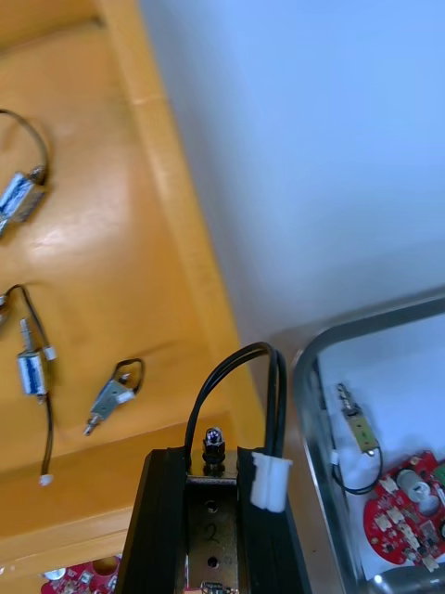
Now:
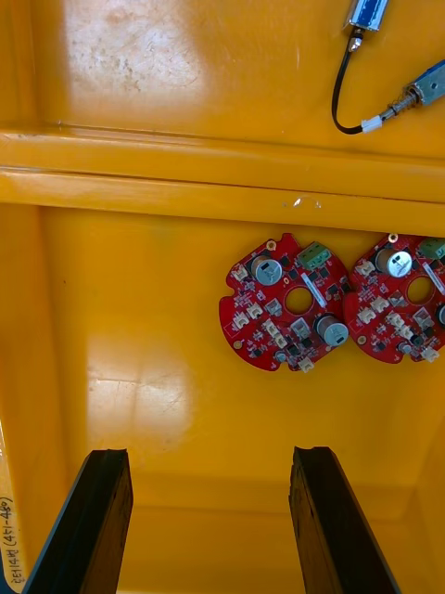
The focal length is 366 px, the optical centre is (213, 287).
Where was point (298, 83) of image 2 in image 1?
[25, 424]
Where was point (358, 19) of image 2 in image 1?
[30, 391]
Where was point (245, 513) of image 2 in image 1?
out of view
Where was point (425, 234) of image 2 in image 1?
[101, 558]
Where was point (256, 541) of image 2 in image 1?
out of view
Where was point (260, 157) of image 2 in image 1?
out of view
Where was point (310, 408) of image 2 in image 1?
out of view
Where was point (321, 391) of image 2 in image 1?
out of view
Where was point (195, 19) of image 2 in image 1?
out of view
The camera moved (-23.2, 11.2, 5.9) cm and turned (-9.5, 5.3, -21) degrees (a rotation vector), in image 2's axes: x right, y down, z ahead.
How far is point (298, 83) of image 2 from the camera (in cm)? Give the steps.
Same point in image 1: (25, 424)
Lens distortion: small
With the camera's turn undone = (25, 424) rotated by (9.5, -5.3, 21) degrees = (-40, 282)
Parallax in x = -40 - 298 = -338 px
Pixels from centre = -40 - 213 = -253 px
Depth = (focal length * move right - pixels from centre * move ahead) / parallax = (366 * (-23.2) - (-253) * 5.9) / (-338) = (-8491.2 - (-1492.7)) / (-338) = -6998.5 / (-338) = 20.7 cm
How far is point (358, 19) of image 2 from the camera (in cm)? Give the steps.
Same point in image 1: (30, 391)
Lens distortion: small
With the camera's turn undone = (30, 391) rotated by (9.5, -5.3, 21) degrees = (-26, 253)
Parallax in x = -26 - 358 = -384 px
Pixels from centre = -26 - 213 = -239 px
Depth = (focal length * move right - pixels from centre * move ahead) / parallax = (366 * (-23.2) - (-239) * 5.9) / (-384) = (-8491.2 - (-1410.1)) / (-384) = -7081.1 / (-384) = 18.4 cm
